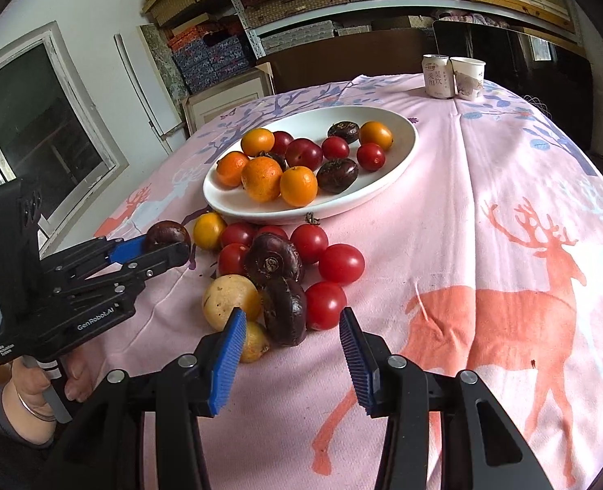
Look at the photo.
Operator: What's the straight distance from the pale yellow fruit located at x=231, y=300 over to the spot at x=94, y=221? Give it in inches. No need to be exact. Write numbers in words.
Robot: fifty-one inches
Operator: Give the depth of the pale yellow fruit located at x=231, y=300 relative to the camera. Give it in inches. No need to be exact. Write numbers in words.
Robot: six inches
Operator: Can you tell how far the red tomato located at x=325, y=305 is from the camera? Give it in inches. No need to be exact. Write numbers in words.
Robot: six inches
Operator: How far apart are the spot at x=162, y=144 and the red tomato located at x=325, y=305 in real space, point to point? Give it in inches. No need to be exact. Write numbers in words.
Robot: sixty-four inches
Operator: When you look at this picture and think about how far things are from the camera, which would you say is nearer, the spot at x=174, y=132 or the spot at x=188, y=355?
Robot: the spot at x=188, y=355
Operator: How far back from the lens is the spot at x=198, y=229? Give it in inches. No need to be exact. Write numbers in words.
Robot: nine inches
